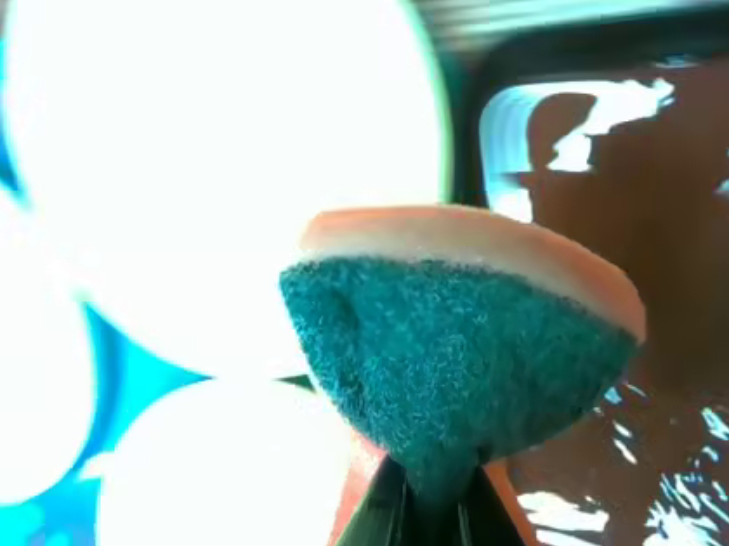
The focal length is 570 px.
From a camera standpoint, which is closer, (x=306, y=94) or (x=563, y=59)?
(x=563, y=59)

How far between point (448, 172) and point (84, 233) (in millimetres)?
172

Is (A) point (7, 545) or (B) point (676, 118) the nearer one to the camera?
(B) point (676, 118)

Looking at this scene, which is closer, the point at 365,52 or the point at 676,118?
the point at 676,118

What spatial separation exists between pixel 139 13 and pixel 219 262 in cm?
10.0

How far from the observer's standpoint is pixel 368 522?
0.225 ft

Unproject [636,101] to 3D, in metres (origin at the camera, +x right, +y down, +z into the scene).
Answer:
(0.087, -0.055, 0.171)

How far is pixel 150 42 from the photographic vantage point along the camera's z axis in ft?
0.754

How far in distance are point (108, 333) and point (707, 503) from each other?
0.893 feet

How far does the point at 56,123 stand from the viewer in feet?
0.835

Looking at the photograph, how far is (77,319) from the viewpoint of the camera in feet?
0.962

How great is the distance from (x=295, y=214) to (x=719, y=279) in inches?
6.03

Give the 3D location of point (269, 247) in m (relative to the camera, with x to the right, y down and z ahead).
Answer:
(-0.037, -0.010, 0.232)

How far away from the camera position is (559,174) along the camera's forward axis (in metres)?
0.185

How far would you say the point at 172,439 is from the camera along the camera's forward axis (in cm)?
27.2

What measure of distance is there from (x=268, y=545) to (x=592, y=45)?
0.814 feet

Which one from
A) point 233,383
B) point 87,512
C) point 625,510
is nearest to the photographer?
point 625,510

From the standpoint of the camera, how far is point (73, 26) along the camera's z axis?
0.233 meters

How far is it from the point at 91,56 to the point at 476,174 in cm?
16.2

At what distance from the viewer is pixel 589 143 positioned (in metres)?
0.179

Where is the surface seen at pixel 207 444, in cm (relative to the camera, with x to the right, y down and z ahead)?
(-7.1, 7.9, 26.6)

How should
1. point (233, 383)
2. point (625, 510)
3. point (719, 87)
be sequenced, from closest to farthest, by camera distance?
point (719, 87), point (625, 510), point (233, 383)

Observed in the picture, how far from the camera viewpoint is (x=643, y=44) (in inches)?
6.56
